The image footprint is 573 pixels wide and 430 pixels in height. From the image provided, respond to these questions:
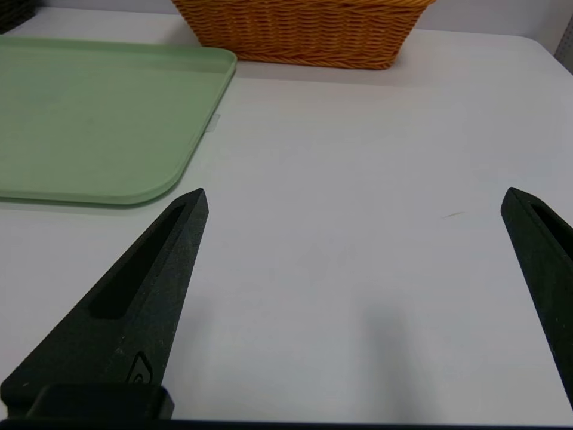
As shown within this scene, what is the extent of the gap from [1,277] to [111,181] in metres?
0.091

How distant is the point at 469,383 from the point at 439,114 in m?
0.266

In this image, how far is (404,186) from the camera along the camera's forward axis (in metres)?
0.286

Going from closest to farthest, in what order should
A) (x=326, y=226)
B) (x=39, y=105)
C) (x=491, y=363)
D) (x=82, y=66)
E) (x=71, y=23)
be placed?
(x=491, y=363) < (x=326, y=226) < (x=39, y=105) < (x=82, y=66) < (x=71, y=23)

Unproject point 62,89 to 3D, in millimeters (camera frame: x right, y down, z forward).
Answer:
(-215, -121, 392)

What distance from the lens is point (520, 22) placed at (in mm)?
524

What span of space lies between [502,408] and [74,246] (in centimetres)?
25.2

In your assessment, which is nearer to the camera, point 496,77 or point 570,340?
point 570,340

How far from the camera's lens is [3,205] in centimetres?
27.4

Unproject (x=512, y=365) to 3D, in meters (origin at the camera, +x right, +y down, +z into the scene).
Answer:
(0.113, 0.075, 0.183)

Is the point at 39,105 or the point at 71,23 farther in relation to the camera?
the point at 71,23

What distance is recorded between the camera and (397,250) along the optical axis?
9.44 inches

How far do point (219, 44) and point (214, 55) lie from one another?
0.052ft

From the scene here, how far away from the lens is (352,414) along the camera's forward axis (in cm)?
17.1

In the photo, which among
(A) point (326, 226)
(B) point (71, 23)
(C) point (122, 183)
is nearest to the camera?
(A) point (326, 226)

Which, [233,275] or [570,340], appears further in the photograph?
[233,275]

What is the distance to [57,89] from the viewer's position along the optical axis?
1.284 feet

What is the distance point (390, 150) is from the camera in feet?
1.051

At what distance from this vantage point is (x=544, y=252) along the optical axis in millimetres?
89

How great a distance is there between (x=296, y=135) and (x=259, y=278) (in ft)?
0.509

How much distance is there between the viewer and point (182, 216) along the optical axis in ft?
0.344

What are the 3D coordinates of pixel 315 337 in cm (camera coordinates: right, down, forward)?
(1.5, 6.3, 19.8)

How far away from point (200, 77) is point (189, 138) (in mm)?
115
